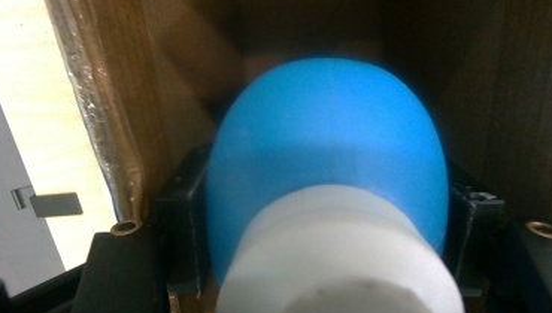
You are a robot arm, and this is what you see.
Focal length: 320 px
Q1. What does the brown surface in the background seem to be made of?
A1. It seems to be made of wood or something with a wood-like finish.

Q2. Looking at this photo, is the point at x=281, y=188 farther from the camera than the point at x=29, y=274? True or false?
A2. False

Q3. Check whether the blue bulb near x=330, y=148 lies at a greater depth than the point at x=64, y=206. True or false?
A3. False

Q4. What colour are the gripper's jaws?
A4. Black

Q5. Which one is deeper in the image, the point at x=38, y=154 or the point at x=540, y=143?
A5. I think the point at x=38, y=154.

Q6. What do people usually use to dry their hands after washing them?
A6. A towel

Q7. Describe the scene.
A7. A rounded object with a smooth coloured dome and a paler base sits between the black jaws of a gripper. Behind it is what looks like the inside of a brown box or compartment. At the left are a pale strip and a grey area.

